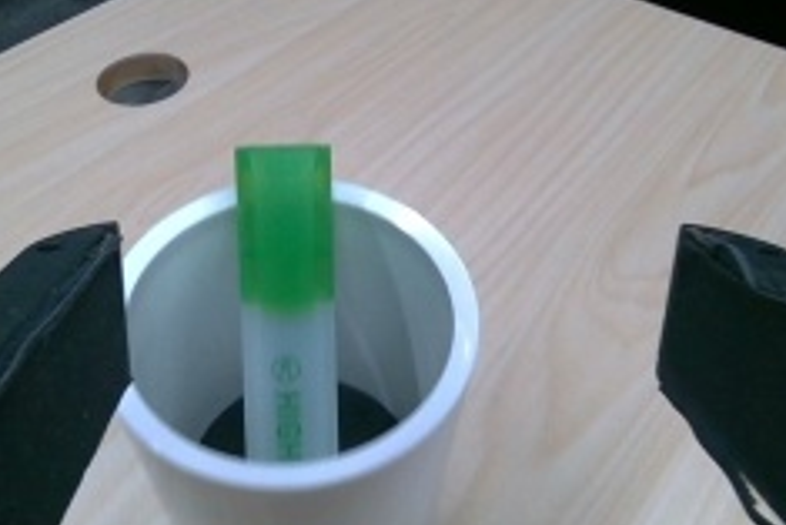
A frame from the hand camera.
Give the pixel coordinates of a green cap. (285, 225)
